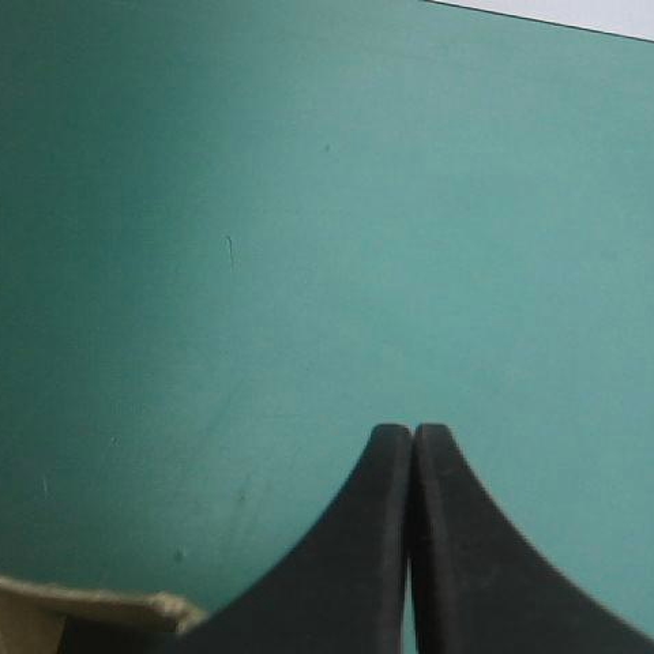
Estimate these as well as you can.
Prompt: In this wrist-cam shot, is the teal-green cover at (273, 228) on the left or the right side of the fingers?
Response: left

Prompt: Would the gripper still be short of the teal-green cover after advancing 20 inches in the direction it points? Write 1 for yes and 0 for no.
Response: 0

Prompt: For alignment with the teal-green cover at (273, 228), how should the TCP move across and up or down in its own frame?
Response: 3.2 inches to the left, then 1.3 inches down

